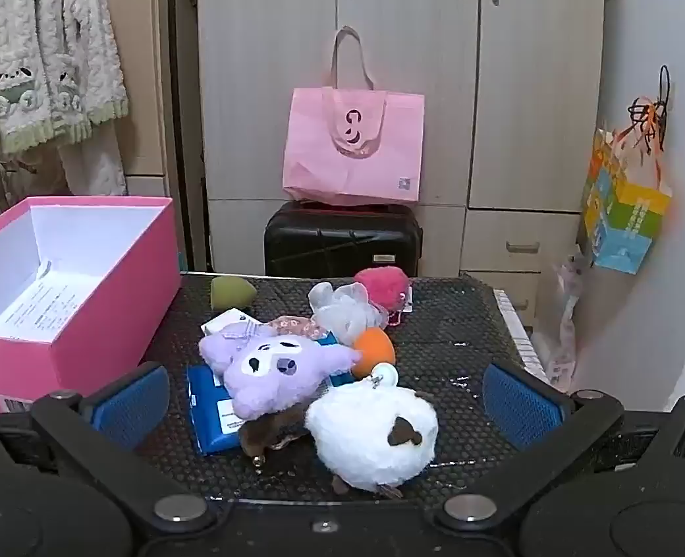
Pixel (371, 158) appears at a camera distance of 1088 mm.
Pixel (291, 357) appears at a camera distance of 349 mm.
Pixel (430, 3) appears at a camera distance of 1034 mm.
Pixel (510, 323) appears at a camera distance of 532 mm.
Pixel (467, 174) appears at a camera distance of 1229 mm.
